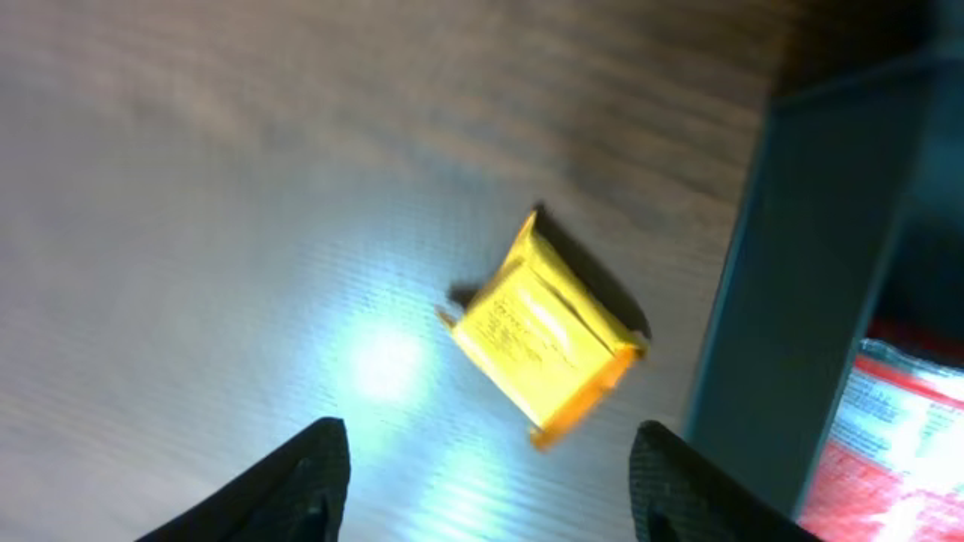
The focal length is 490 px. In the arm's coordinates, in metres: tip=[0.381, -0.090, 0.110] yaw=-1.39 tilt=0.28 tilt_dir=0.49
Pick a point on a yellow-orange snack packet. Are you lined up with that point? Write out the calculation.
Yellow-orange snack packet: pixel (550, 331)
Spot straight below the gripper: (504, 311)
Gap right in the image ≈ 0.018 m
Gap up in the image ≈ -0.007 m
Image right, in the arm's axes = (cos(yaw), sin(yaw)) = (cos(-1.39), sin(-1.39)) = (0.180, -0.984)
Image up, in the arm's axes = (-sin(yaw), cos(yaw)) = (0.984, 0.180)
Move = gap right × image right + gap up × image up = 0.018 × (0.180, -0.984) + (-0.007) × (0.984, 0.180) = (-0.004, -0.019) m
New position = tip + move = (0.381, -0.090) + (-0.004, -0.019) = (0.377, -0.109) m
Length of the move = √((-0.004)² + (-0.019)²) = 0.019 m
Lined up (within 0.02 m)? 0.019 < 0.02, so yes
